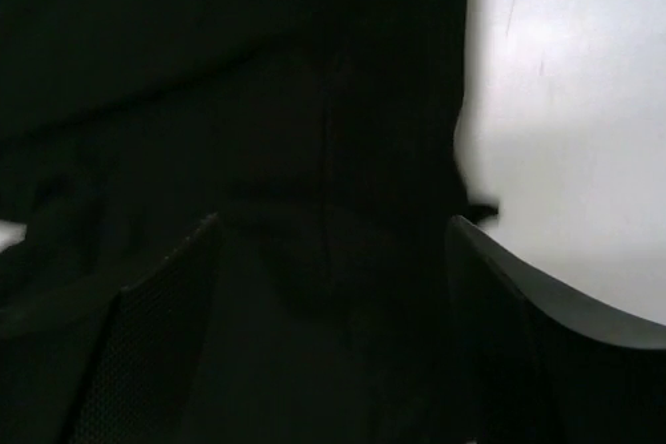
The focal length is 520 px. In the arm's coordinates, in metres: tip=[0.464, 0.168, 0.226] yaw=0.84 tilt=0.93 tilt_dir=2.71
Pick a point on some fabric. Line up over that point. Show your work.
Fabric: pixel (258, 73)
Spot straight below the gripper: (461, 191)
Offset right in the picture ≈ -0.147 m
Offset up in the picture ≈ 0.082 m
Picture right, in the arm's axes = (cos(yaw), sin(yaw)) = (cos(0.84), sin(0.84)) = (0.667, 0.745)
Picture up, in the arm's axes = (-sin(yaw), cos(yaw)) = (-0.745, 0.667)
Move = offset right × picture right + offset up × picture up = -0.147 × (0.667, 0.745) + 0.082 × (-0.745, 0.667) = (-0.159, -0.055) m
Goal = tip + move = (0.464, 0.168) + (-0.159, -0.055) = (0.305, 0.113) m
Distance to move = √((-0.159)² + (-0.055)²) = 0.168 m
Lined up before moving (within 0.02 m)? 0.168 ≥ 0.02, so no
